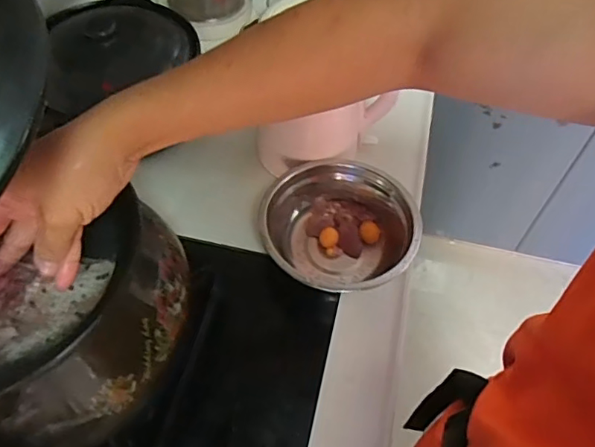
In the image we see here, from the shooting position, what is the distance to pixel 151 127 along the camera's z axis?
363mm

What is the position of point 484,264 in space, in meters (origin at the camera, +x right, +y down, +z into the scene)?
(0.573, 0.123, 1.574)

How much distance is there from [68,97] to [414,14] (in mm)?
494

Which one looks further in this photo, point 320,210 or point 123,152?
point 320,210

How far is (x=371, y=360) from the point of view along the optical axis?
25.53 inches

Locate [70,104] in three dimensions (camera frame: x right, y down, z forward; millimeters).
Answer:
(-284, -152, 664)

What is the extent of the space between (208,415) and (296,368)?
10.5cm

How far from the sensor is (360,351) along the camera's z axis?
65.1 centimetres

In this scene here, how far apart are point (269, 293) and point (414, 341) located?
2.837 ft

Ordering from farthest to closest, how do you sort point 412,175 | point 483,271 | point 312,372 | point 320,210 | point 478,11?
point 483,271, point 412,175, point 320,210, point 312,372, point 478,11

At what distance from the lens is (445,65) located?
1.105 feet

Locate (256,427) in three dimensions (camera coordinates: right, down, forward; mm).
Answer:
(-40, 211, 590)

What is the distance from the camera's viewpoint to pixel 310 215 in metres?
0.696

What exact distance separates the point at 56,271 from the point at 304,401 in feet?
1.049

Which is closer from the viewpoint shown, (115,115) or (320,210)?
(115,115)

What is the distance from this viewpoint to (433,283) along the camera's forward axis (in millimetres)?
1543

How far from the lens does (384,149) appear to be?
777mm

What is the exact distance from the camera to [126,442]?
1.813 ft

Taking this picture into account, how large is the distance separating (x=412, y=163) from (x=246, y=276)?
315mm

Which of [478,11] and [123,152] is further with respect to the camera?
[123,152]

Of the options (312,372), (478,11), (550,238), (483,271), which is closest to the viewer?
(478,11)

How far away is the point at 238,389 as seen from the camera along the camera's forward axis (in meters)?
0.610

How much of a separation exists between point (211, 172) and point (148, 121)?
0.387 meters
